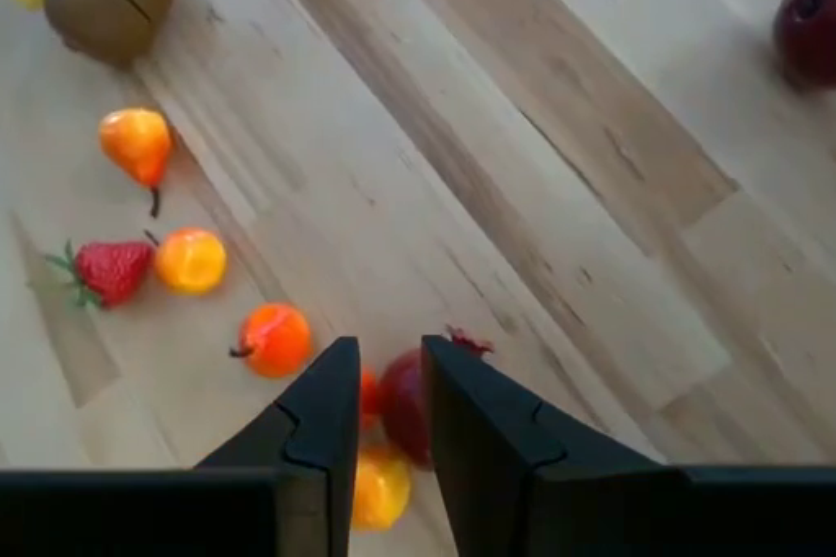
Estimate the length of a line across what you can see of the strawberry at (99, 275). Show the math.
Real size ≈ 3.0 cm
Edge pixels: (99, 241), (100, 305)
Size in the image = √((100 − 99)² + (305 − 241)²) = 64 px
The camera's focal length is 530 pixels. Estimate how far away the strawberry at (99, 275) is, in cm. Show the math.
Distance = focal length × real size / size in the image = 530 × 3.0 / 64 = 24.8 cm
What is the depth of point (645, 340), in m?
0.21
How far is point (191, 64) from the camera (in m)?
0.27
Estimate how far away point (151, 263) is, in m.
0.27
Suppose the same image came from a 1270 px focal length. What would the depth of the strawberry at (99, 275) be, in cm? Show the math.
Distance = focal length × real size / size in the image = 1270 × 3.0 / 64 = 59.5 cm
